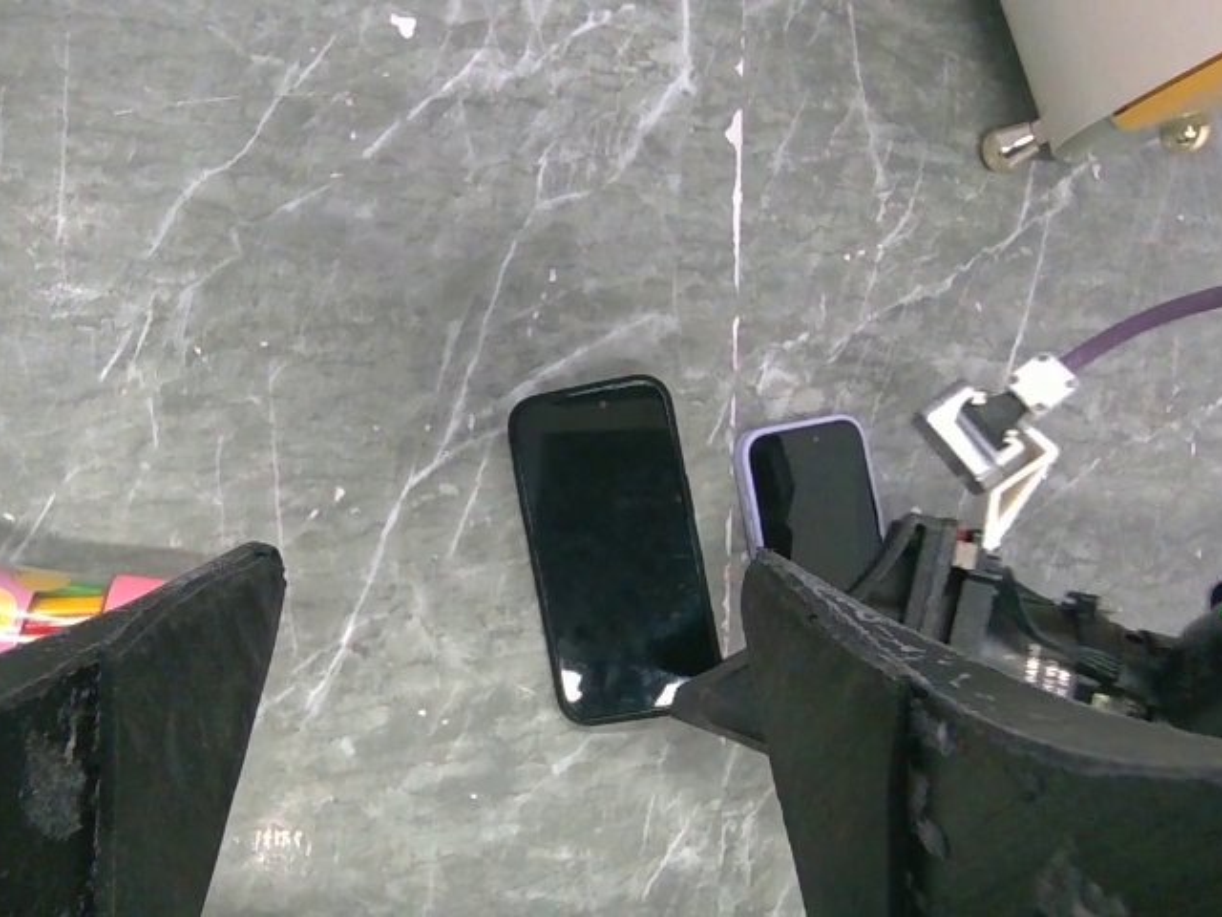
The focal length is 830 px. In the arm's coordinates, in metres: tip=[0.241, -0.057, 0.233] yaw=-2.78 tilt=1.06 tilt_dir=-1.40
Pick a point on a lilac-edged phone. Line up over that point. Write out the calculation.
Lilac-edged phone: pixel (810, 511)
Where the gripper would land: (362, 568)
Gap right in the image ≈ 0.220 m
Gap up in the image ≈ 0.032 m
Image right, in the arm's axes = (cos(yaw), sin(yaw)) = (cos(-2.78), sin(-2.78)) = (-0.935, -0.354)
Image up, in the arm's axes = (-sin(yaw), cos(yaw)) = (0.354, -0.935)
Move = gap right × image right + gap up × image up = 0.220 × (-0.935, -0.354) + 0.032 × (0.354, -0.935) = (-0.194, -0.108) m
New position = tip + move = (0.241, -0.057) + (-0.194, -0.108) = (0.047, -0.165) m
Length of the move = √((-0.194)² + (-0.108)²) = 0.222 m
Lined up to begin with (within 0.02 m)? 0.222 ≥ 0.02, so no
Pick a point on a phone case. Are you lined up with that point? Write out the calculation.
Phone case: pixel (625, 381)
Where the gripper would land: (362, 568)
Gap right in the image ≈ 0.119 m
Gap up in the image ≈ 0.091 m
Image right, in the arm's axes = (cos(yaw), sin(yaw)) = (cos(-2.78), sin(-2.78)) = (-0.935, -0.354)
Image up, in the arm's axes = (-sin(yaw), cos(yaw)) = (0.354, -0.935)
Move = gap right × image right + gap up × image up = 0.119 × (-0.935, -0.354) + 0.091 × (0.354, -0.935) = (-0.079, -0.127) m
New position = tip + move = (0.241, -0.057) + (-0.079, -0.127) = (0.162, -0.184) m
Length of the move = √((-0.079)² + (-0.127)²) = 0.150 m
Lined up (within 0.02 m)? 0.150 ≥ 0.02, so no
